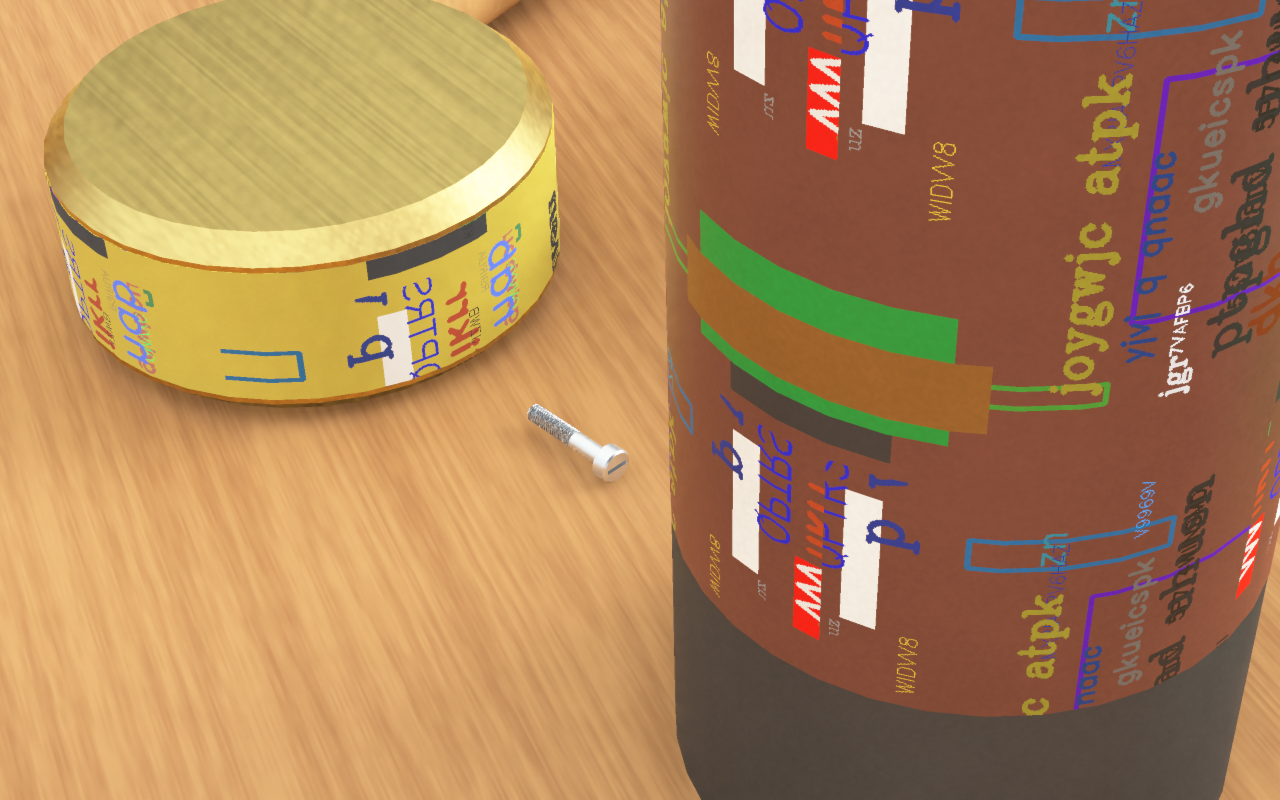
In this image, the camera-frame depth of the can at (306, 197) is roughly 0.349 m.
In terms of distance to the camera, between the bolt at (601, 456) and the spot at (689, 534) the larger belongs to the bolt at (601, 456).
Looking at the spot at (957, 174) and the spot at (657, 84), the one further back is the spot at (657, 84).
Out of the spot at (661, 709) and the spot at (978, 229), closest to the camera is the spot at (978, 229).
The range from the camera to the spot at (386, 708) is 0.312 m.
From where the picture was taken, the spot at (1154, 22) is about 0.198 m away.
